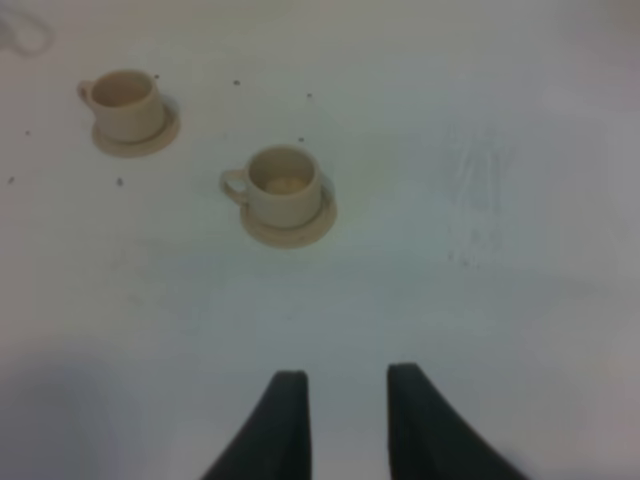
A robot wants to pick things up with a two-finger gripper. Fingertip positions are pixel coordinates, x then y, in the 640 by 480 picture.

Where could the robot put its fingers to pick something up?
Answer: [[232, 210], [337, 194]]

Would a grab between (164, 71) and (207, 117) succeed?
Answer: No

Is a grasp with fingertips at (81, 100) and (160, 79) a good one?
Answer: No

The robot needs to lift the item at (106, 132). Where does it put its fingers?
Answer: [[87, 125], [170, 104]]

